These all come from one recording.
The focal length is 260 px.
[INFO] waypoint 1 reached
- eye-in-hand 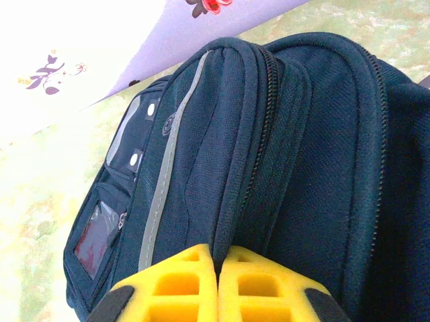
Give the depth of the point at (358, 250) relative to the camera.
Around 75 millimeters.
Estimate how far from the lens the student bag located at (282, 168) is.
Around 90 millimeters.
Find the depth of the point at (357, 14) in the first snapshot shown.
Around 443 millimeters.
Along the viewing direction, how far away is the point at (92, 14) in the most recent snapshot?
Around 392 millimeters.
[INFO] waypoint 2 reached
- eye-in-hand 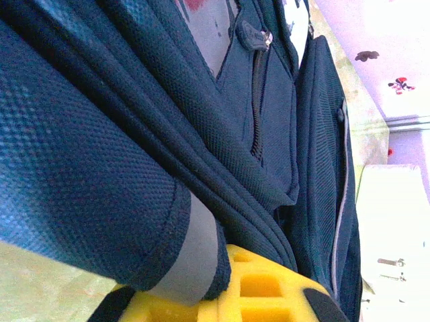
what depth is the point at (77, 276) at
Around 164 millimeters.
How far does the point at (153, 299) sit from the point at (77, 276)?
Around 136 millimeters.
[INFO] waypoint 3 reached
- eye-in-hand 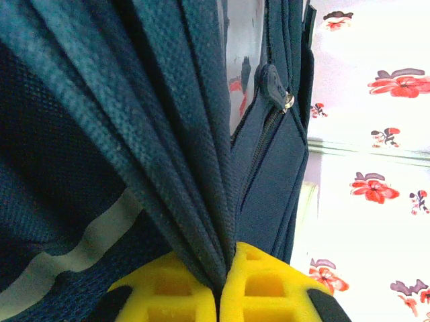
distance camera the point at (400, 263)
Around 634 millimeters.
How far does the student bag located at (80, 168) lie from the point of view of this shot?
Around 81 millimeters.
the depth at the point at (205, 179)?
Around 67 millimeters.
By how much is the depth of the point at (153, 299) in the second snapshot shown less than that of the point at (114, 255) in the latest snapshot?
31 millimeters.
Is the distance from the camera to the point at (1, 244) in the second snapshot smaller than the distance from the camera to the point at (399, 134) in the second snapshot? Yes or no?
Yes.
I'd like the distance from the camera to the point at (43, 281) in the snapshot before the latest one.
Around 152 millimeters.
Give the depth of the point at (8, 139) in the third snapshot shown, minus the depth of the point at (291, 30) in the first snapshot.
-395 millimeters.
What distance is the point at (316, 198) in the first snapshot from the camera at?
Around 86 millimeters.
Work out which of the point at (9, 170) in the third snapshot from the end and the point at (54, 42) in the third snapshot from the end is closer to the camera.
The point at (54, 42) in the third snapshot from the end.
